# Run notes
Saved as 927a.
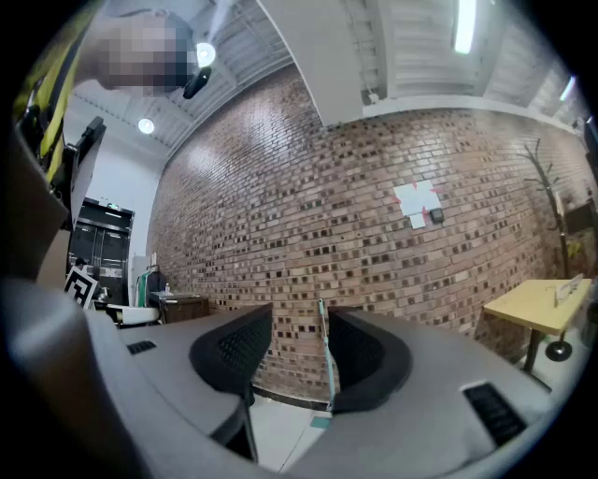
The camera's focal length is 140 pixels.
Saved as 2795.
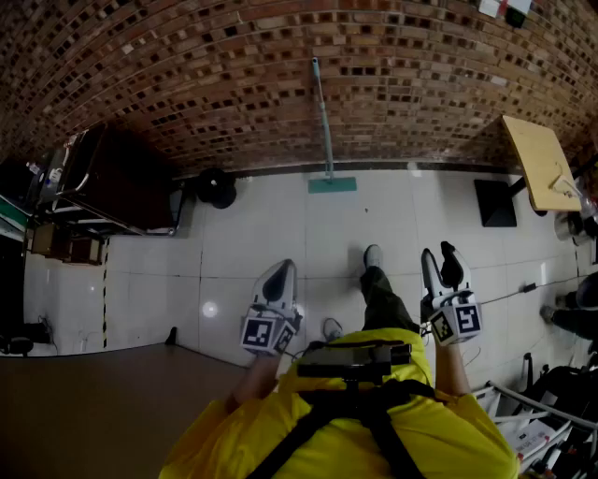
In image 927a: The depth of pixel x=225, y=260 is 138.6 cm.
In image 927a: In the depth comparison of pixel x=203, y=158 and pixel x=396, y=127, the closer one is pixel x=396, y=127.
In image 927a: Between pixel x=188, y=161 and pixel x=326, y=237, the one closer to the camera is pixel x=326, y=237.
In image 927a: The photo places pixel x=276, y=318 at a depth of 105.1 cm.
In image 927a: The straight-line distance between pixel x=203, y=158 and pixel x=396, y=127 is 292.3 cm.
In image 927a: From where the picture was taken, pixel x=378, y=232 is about 86.0 cm away.
